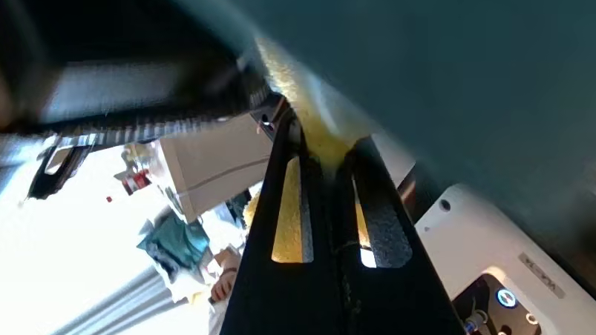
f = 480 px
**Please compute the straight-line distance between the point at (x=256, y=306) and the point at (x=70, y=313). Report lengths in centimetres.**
About 418.8 centimetres.

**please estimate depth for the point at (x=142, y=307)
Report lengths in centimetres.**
About 399.9 centimetres.

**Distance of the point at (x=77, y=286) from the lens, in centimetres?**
About 368.0 centimetres.

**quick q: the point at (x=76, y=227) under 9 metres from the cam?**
Yes.

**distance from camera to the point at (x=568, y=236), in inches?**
About 17.0 inches.

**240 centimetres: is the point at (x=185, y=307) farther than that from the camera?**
Yes.

